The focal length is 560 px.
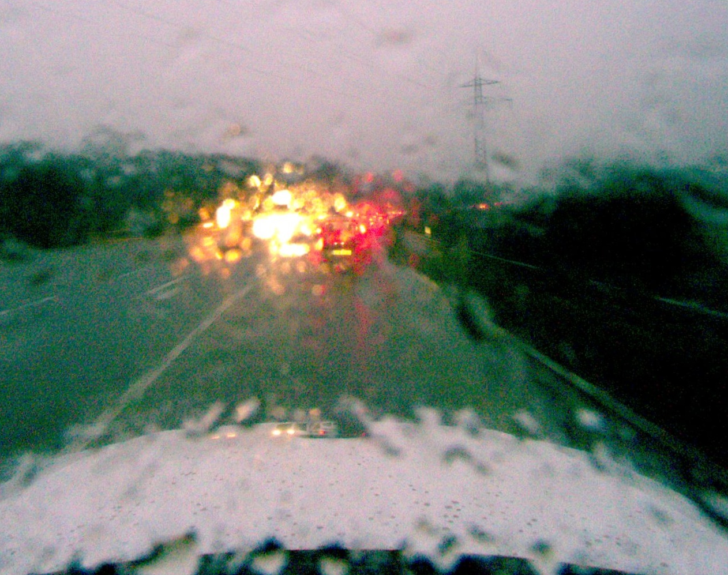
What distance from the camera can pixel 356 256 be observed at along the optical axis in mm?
13824

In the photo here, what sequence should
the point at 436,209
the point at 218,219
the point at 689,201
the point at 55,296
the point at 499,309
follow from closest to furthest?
the point at 499,309 < the point at 55,296 < the point at 689,201 < the point at 436,209 < the point at 218,219

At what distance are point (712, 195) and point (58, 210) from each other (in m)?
26.3

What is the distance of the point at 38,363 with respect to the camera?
5701 mm

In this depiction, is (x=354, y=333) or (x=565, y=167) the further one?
(x=565, y=167)

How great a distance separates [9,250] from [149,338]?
20.3 m

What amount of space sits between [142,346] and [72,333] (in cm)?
144

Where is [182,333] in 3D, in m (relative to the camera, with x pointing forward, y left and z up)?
(6.90, 2.27, -0.55)

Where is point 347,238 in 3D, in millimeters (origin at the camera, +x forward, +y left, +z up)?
(13746, 460, 1207)

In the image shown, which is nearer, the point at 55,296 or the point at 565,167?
the point at 55,296

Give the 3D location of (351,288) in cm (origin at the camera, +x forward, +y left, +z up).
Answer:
(1376, 36, 2)

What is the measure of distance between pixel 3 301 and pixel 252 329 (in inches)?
210

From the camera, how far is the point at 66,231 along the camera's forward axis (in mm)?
26626

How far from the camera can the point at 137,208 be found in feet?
109

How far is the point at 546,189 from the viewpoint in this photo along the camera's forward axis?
1958 cm

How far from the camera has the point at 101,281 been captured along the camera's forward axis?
40.1 ft

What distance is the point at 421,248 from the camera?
1759 cm

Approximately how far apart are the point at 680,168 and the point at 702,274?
2986 millimetres

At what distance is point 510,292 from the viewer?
9826mm

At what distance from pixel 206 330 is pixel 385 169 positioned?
54313 mm

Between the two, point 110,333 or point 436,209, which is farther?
point 436,209

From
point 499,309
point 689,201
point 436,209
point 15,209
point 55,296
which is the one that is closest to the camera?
point 499,309

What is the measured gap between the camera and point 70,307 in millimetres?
8838
